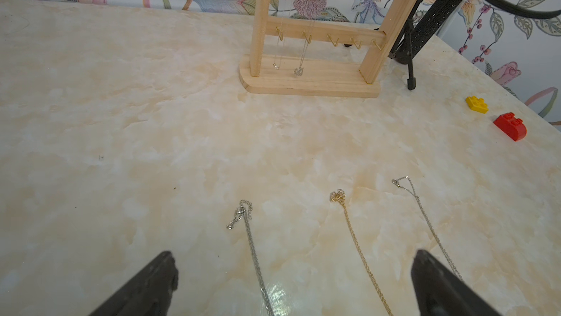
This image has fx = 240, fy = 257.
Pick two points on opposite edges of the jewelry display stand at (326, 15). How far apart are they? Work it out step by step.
Physical span ≈ 22.2 cm
Edge pixels: (255, 3), (401, 29)
Apparent span = sqrt((401 - 255)^2 + (29 - 3)^2) = 148 px
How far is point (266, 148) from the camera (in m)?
0.305
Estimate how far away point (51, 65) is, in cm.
31.6
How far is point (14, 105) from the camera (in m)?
0.265
